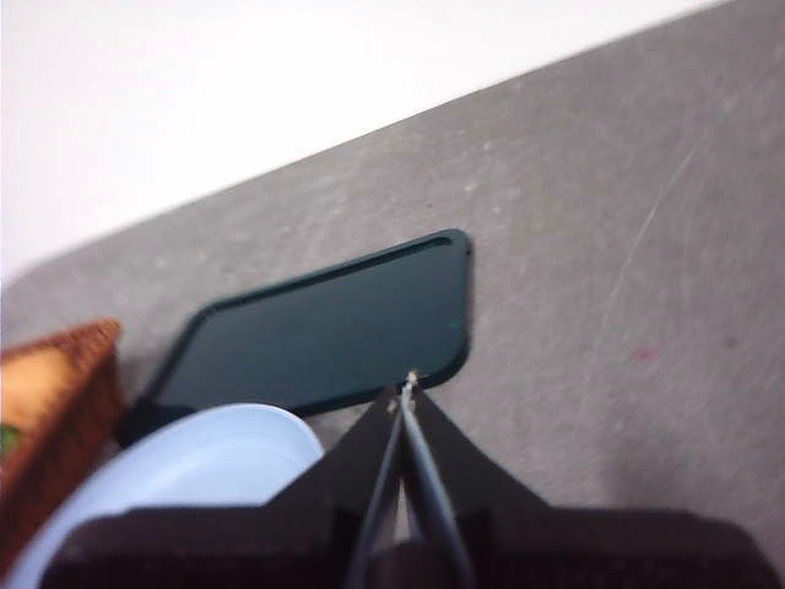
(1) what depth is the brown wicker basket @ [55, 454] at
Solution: 13.9 inches
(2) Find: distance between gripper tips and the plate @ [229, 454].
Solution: 9.5 inches
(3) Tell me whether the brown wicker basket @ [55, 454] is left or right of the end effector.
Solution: left
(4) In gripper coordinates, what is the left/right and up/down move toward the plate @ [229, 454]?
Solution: 4.0 inches to the left, 5.4 inches down
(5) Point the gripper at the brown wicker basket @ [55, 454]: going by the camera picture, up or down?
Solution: down
